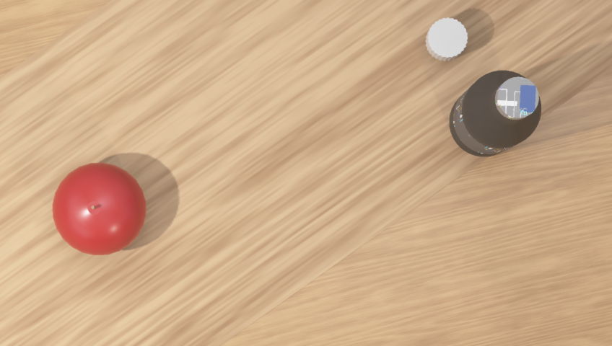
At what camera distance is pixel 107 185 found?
1.406 m

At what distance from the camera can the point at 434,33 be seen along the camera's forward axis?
4.770 feet

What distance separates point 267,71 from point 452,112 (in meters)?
0.163

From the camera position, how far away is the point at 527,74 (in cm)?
147.9

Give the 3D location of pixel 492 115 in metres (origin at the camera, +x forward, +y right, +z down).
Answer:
(1.297, 0.141, -0.043)

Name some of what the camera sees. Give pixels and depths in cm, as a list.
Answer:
- bottle (495,113): 128.3 cm

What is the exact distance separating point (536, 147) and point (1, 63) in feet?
1.530

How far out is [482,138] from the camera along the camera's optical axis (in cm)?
133.4

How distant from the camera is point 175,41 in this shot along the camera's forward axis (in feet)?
4.853

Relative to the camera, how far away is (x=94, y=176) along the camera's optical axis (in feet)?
4.624

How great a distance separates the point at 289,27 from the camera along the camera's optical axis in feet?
4.856

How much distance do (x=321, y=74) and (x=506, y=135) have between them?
0.726ft

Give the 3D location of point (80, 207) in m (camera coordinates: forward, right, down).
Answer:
(1.401, -0.184, 0.029)

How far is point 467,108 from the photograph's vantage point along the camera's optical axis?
1335 mm

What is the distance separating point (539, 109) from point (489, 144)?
47 mm
